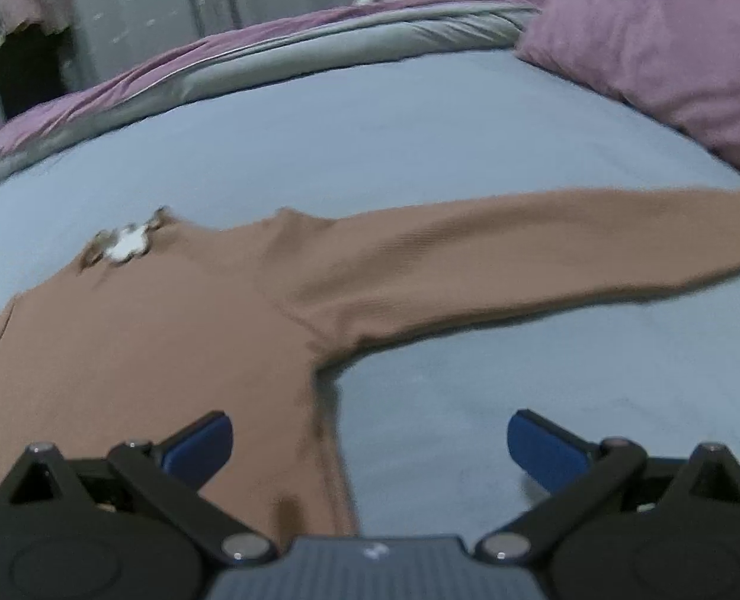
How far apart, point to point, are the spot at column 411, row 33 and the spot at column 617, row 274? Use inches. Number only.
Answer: 28.6
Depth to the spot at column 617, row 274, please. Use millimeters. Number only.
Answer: 233
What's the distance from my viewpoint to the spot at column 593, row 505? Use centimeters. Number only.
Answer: 6.3
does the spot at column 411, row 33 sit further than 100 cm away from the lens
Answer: no
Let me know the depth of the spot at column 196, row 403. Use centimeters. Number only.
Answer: 21.5
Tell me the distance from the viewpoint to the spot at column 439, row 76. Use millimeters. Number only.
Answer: 629
